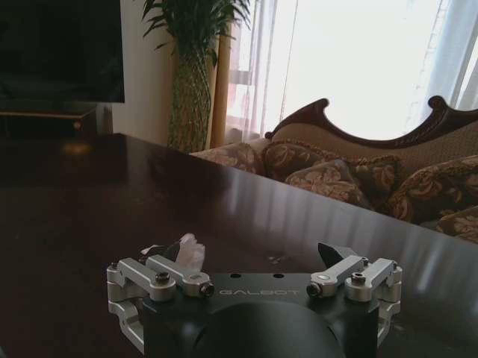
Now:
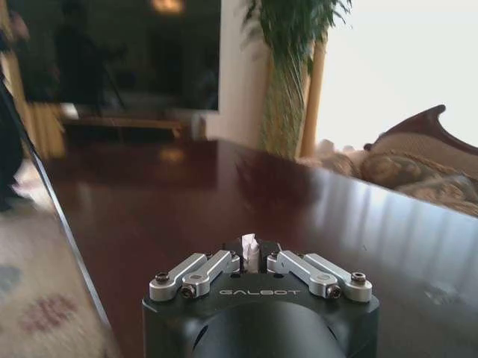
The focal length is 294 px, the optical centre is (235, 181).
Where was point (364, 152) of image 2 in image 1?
[265, 140]
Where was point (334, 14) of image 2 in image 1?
[235, 10]
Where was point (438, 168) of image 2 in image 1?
[323, 153]
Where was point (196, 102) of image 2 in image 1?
[98, 91]
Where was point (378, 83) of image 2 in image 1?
[276, 77]
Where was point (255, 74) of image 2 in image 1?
[162, 63]
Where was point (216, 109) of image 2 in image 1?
[122, 99]
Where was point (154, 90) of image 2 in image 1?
[46, 77]
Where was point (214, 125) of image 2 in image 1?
[120, 115]
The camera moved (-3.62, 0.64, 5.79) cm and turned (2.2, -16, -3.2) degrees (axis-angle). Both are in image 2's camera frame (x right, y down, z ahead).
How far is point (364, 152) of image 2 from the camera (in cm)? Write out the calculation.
In image 1: (265, 140)
Lens distortion: small
With the camera's turn undone = (265, 140) rotated by (-2.2, 16, 3.2) degrees = (355, 153)
Shift in x = 355 - 364 = -9 px, too small to triangulate
Estimated depth ~ 166.3 cm
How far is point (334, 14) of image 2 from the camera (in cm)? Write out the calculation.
In image 1: (235, 10)
Lens distortion: small
With the camera's turn undone = (235, 10) rotated by (-2.2, 16, 3.2) degrees = (328, 20)
Shift in x = 328 - 334 = -6 px, too small to triangulate
Estimated depth ~ 191.6 cm
